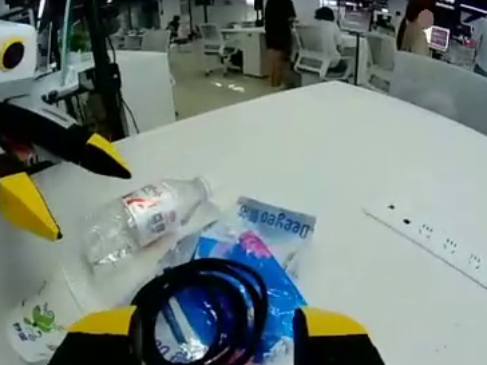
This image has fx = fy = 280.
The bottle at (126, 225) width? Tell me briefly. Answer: The physical width of the bottle at (126, 225) comes out to 5.7 cm.
